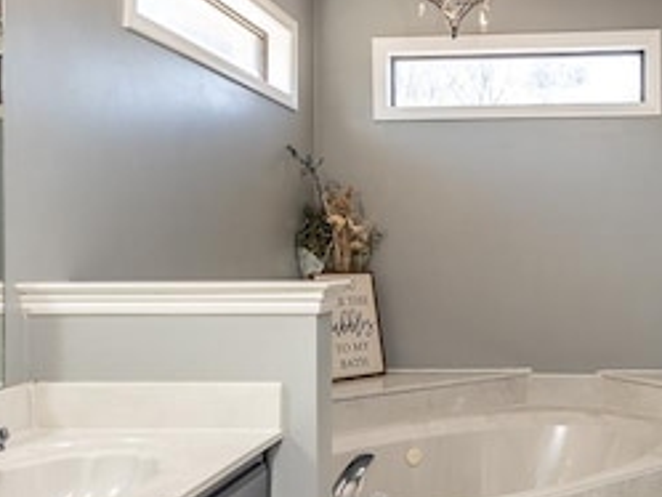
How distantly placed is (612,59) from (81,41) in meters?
2.48

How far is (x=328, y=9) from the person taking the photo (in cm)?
415

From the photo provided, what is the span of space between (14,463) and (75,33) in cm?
107

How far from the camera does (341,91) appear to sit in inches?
163

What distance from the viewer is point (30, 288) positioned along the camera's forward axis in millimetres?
2088

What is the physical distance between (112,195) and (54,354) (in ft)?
1.74

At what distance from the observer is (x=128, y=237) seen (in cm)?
255

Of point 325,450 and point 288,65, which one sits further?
point 288,65

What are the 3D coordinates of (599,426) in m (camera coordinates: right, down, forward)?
(1.13, 0.75, 3.41)

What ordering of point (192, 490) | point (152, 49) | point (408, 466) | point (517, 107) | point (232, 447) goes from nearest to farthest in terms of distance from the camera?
point (192, 490), point (232, 447), point (152, 49), point (408, 466), point (517, 107)

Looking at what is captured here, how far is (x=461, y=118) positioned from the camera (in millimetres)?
3959

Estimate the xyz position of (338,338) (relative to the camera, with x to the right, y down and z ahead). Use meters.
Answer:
(0.06, 0.40, 3.85)

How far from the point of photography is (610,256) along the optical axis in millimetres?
3785

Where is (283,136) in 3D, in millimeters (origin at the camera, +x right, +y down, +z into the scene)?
(-178, -484, 3782)

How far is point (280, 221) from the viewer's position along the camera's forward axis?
3777 mm

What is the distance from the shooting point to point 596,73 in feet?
12.6

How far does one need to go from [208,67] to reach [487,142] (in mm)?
1459

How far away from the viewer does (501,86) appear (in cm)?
396

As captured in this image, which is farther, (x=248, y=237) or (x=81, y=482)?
(x=248, y=237)

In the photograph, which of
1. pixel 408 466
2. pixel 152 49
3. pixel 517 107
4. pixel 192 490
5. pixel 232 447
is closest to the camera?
pixel 192 490

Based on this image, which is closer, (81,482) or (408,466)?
(81,482)

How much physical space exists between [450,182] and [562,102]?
650 mm

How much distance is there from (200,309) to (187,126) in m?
1.06
